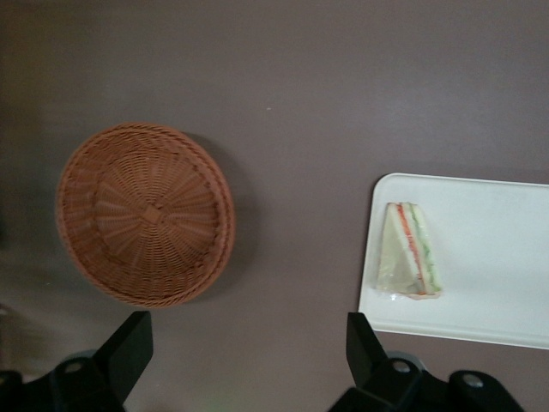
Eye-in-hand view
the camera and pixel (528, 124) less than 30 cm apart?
No
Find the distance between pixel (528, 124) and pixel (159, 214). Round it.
58 cm
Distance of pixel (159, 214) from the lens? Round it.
55 cm
